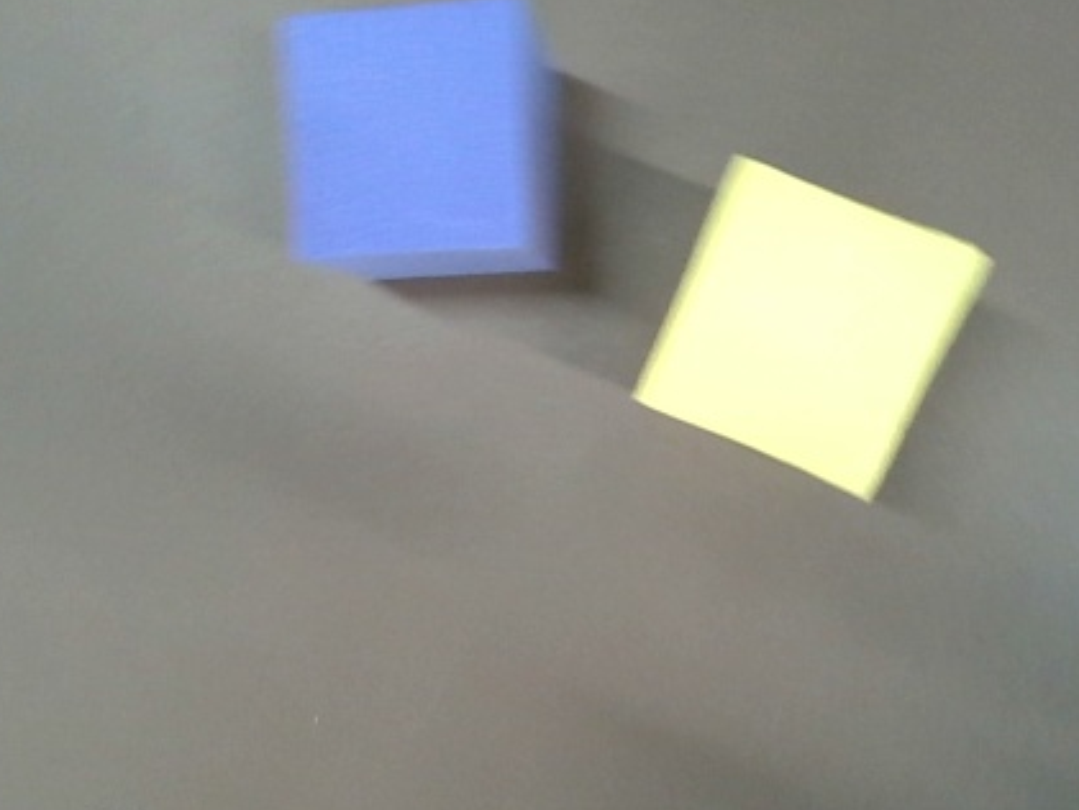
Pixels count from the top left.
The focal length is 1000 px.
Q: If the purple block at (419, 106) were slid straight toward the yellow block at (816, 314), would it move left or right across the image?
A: right
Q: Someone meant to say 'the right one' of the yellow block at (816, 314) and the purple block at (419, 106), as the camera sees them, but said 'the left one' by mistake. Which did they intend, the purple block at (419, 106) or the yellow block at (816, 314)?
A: the yellow block
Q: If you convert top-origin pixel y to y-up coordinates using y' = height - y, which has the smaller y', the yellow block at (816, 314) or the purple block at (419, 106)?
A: the yellow block
